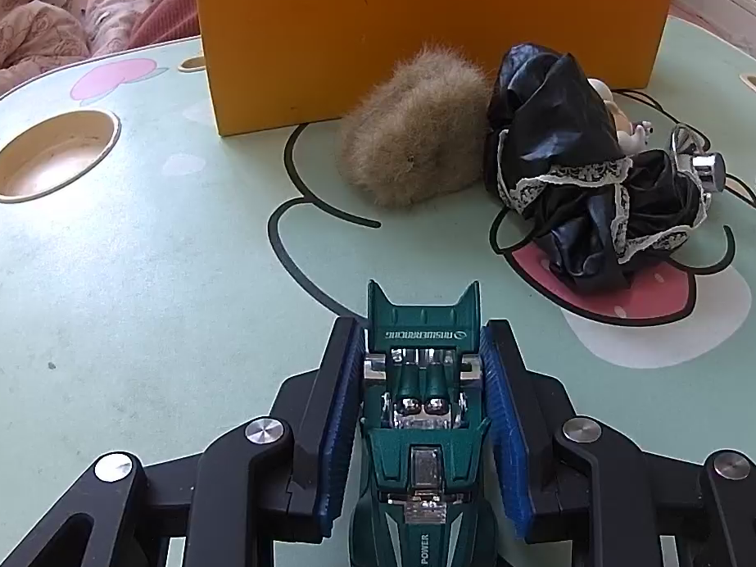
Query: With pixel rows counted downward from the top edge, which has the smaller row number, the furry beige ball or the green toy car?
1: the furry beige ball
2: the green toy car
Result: 1
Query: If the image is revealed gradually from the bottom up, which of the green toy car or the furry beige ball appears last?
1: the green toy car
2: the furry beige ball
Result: 2
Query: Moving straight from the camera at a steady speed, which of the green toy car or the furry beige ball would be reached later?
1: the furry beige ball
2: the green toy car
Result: 1
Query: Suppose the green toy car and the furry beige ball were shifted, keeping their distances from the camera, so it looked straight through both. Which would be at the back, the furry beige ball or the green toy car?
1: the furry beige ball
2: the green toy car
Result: 1
